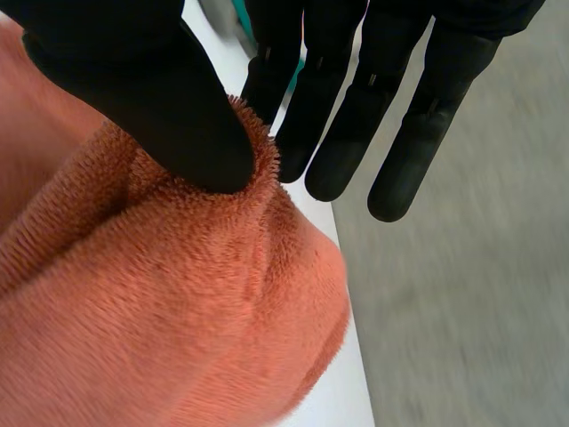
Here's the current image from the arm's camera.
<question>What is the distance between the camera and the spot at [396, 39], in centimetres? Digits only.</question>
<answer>11.4</answer>
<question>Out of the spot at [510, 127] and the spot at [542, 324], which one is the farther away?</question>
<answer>spot at [510, 127]</answer>
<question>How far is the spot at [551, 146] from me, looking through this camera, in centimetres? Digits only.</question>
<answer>60.2</answer>
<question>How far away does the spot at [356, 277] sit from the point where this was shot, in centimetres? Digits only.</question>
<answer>69.3</answer>
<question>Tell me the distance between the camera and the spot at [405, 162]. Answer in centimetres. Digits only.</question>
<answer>12.2</answer>
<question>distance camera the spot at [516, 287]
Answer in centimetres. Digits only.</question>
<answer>56.0</answer>
